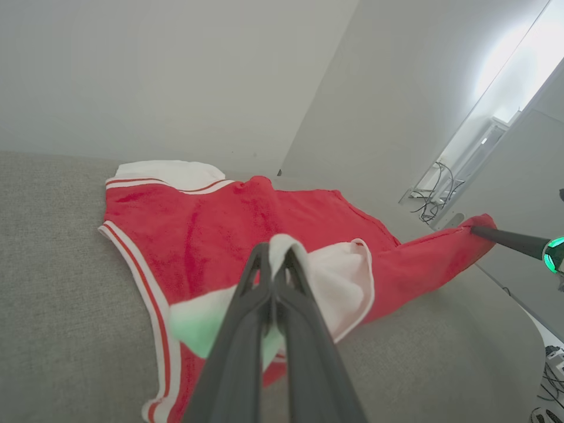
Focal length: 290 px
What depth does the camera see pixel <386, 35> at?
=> 71.1 cm
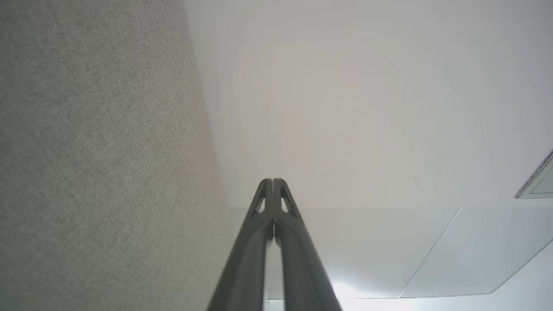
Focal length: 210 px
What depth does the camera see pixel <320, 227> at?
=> 88.3 cm
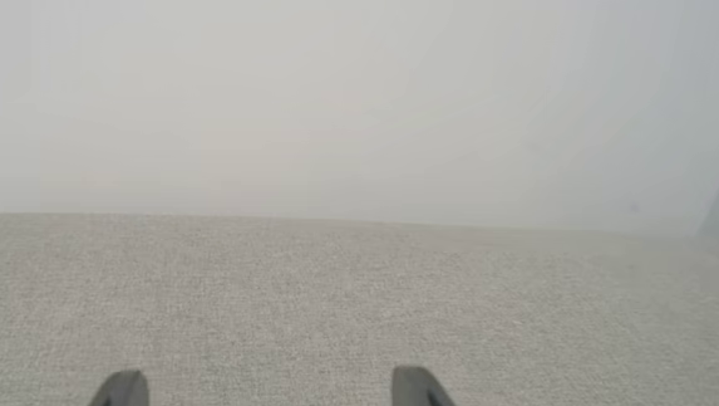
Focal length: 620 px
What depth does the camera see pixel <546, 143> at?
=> 73.2 cm
